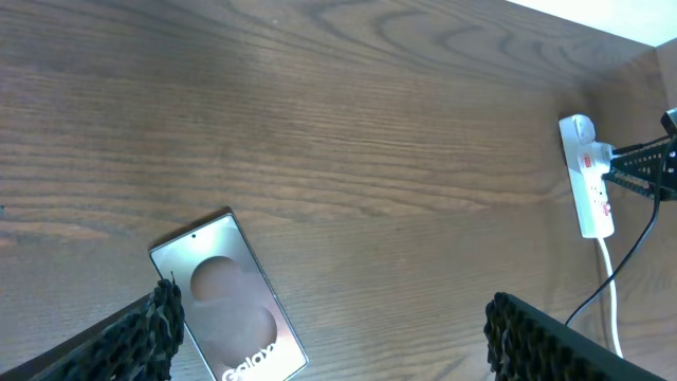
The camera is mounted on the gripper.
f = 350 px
Given the gripper's current pointing direction, how far ahead of the fingertips is the phone at (240,331)? Give it in centimetres.
Approx. 15.0 cm.
left or right for the phone at (240,331)
Left.
